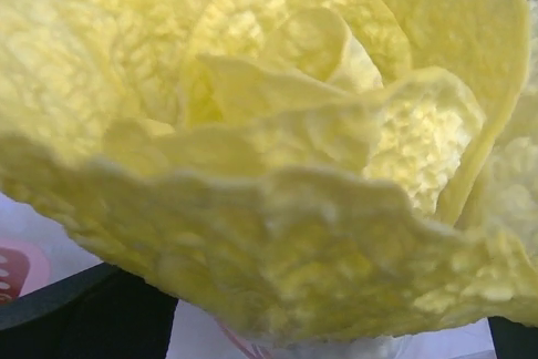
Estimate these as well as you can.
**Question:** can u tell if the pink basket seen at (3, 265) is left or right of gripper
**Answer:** left

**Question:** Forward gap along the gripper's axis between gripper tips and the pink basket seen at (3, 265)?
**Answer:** 0.045 metres

